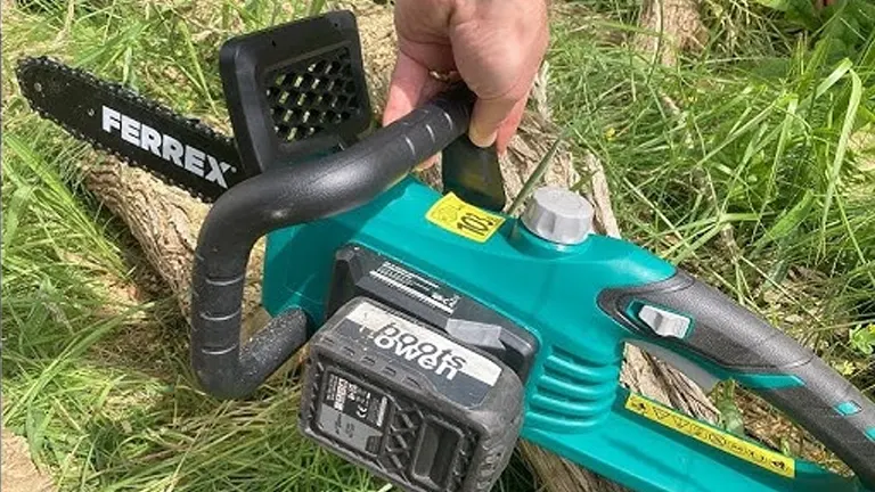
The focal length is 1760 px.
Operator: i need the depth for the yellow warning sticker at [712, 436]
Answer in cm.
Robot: 120.2cm
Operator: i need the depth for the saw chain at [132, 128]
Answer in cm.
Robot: 127.4cm
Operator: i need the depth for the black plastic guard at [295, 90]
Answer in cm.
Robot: 115.4cm
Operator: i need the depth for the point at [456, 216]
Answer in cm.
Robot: 115.4cm
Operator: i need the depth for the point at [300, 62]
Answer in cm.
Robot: 115.0cm
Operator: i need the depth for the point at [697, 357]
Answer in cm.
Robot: 112.6cm
